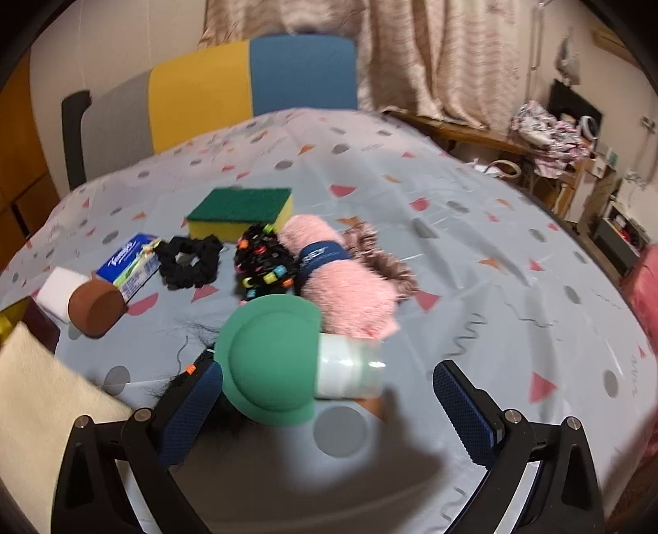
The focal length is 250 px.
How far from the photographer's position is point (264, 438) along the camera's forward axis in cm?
12.1

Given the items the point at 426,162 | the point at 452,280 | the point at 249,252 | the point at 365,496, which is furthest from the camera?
the point at 426,162

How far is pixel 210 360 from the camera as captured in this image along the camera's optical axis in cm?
10.3

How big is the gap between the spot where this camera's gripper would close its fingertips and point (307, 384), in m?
0.020

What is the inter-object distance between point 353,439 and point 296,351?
0.202 feet

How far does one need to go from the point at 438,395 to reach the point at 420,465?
4.8 centimetres

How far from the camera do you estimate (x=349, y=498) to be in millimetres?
96

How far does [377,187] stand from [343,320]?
209 mm

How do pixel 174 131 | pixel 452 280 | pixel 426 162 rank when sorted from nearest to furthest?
pixel 452 280, pixel 426 162, pixel 174 131

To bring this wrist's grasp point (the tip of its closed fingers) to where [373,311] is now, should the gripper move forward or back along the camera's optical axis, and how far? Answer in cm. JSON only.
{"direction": "forward", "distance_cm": 1.9}

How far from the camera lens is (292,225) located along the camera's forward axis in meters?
0.210

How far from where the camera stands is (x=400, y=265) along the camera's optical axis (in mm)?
195

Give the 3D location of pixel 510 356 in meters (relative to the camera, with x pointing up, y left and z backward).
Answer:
(-0.053, -0.138, -0.149)

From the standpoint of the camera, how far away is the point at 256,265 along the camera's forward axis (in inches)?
6.62

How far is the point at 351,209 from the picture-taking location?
0.280 metres

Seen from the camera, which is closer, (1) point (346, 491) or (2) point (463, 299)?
(1) point (346, 491)

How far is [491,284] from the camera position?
19.9 centimetres

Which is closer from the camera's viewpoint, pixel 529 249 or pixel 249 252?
pixel 249 252

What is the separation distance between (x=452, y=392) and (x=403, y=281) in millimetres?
108

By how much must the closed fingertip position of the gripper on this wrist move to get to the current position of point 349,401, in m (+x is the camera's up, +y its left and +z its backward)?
(-0.032, -0.012, -0.009)

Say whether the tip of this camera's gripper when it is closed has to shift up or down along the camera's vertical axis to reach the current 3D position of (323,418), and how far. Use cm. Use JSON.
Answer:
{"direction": "down", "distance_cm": 3.9}

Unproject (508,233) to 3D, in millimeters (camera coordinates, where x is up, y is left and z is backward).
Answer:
(70, -238, -264)

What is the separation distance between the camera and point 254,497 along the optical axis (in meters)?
0.094

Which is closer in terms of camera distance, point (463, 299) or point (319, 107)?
point (463, 299)

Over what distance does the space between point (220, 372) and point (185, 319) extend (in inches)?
3.68

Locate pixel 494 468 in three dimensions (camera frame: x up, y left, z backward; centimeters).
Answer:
(-4.8, -4.4, -4.2)

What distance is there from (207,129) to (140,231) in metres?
0.636
